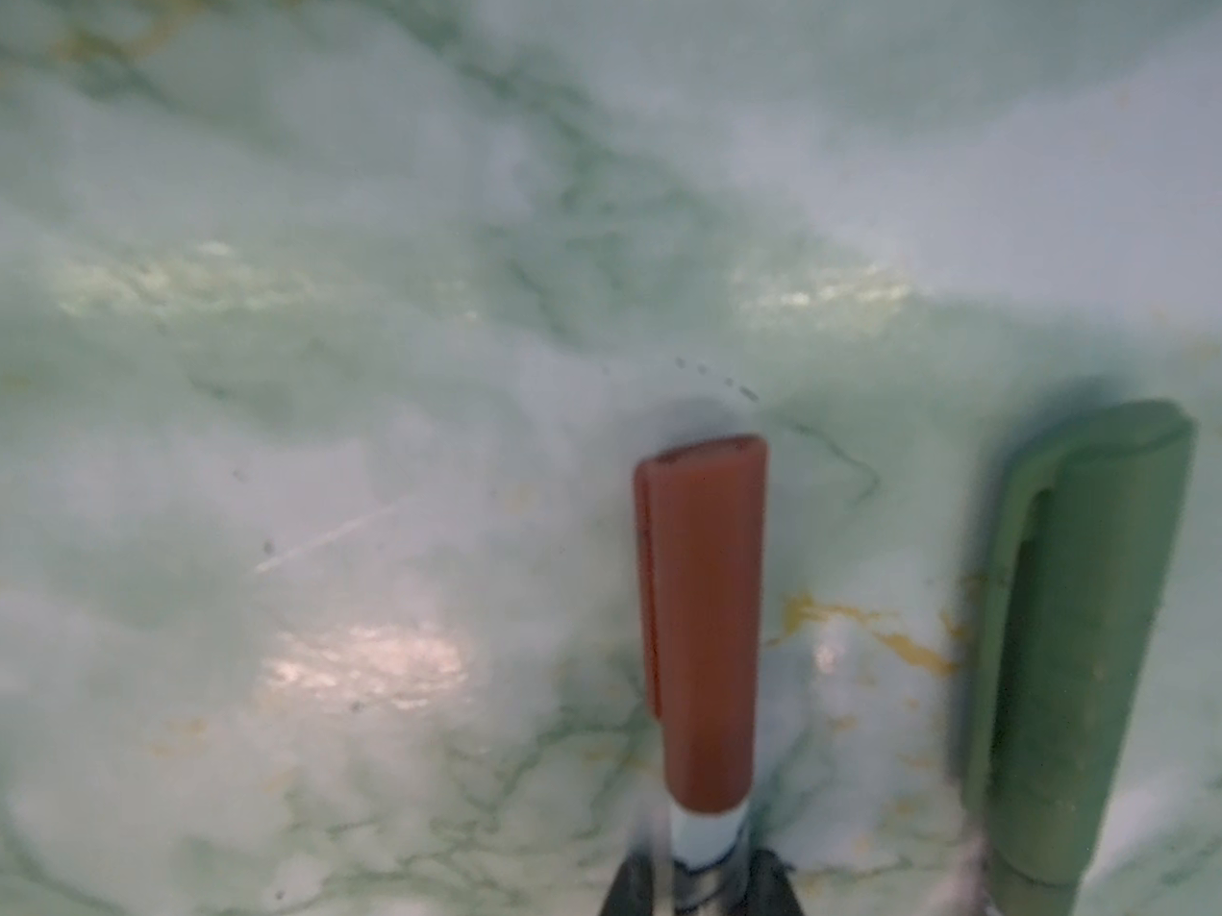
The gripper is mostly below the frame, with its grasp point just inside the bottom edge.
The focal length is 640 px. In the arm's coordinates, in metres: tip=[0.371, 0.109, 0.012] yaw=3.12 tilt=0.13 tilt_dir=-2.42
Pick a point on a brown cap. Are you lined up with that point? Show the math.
Brown cap: pixel (703, 640)
Where the gripper would land: (683, 891)
Offset right in the picture: about 0.001 m
Offset up in the picture: about 0.046 m
Picture right, in the arm's axes = (cos(yaw), sin(yaw)) = (cos(3.12), sin(3.12)) = (-1.000, 0.022)
Picture up, in the arm's axes = (-sin(yaw), cos(yaw)) = (-0.022, -1.000)
Move = offset right * picture right + offset up * picture up = 0.001 * (-1.000, 0.022) + 0.046 * (-0.022, -1.000) = (-0.002, -0.046) m
Goal = tip + move = (0.371, 0.109) + (-0.002, -0.046) = (0.369, 0.063) m
Length of the move = sqrt((-0.002)^2 + (-0.046)^2) = 0.046 m
Lined up (within 0.02 m)? 0.046 >= 0.02, so no
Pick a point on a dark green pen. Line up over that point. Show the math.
Dark green pen: pixel (1059, 707)
Where the gripper would land: (683, 891)
Offset right in the picture: about 0.045 m
Offset up in the picture: about 0.034 m
Picture right, in the arm's axes = (cos(yaw), sin(yaw)) = (cos(3.12), sin(3.12)) = (-1.000, 0.022)
Picture up, in the arm's axes = (-sin(yaw), cos(yaw)) = (-0.022, -1.000)
Move = offset right * picture right + offset up * picture up = 0.045 * (-1.000, 0.022) + 0.034 * (-0.022, -1.000) = (-0.046, -0.033) m
Goal = tip + move = (0.371, 0.109) + (-0.046, -0.033) = (0.325, 0.076) m
Length of the move = sqrt((-0.046)^2 + (-0.033)^2) = 0.057 m
Lined up before the move (within 0.02 m)? 0.057 >= 0.02, so no
